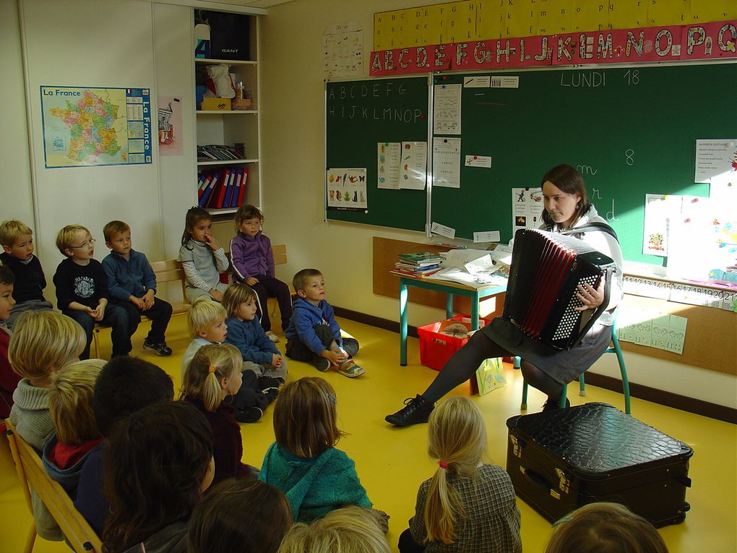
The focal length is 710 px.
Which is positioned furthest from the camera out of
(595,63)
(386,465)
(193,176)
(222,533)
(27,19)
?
(193,176)

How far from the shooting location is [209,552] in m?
1.27

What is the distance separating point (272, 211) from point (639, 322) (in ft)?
11.0

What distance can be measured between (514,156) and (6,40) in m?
3.40

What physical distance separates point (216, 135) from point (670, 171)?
403 centimetres

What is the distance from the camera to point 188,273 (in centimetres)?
502

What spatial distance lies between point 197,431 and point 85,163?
159 inches

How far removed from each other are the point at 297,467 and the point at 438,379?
1507 mm

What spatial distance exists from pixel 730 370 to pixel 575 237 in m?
1.16

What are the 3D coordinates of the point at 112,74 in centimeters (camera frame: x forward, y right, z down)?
(515, -187, -147)

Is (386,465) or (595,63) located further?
(595,63)

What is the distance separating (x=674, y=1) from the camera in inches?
139

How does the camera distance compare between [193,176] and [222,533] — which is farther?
[193,176]

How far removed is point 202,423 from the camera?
64.3 inches

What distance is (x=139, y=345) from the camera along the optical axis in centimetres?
496

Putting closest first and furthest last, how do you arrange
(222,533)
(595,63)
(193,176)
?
(222,533), (595,63), (193,176)

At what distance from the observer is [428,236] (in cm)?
490

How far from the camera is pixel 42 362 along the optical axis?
2.46m

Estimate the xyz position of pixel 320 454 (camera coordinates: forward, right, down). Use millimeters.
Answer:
(2154, -146, 542)

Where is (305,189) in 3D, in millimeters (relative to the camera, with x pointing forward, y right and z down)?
(5840, -522, -722)

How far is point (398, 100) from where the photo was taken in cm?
493

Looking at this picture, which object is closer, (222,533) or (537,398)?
(222,533)

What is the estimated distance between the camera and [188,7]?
17.9 feet
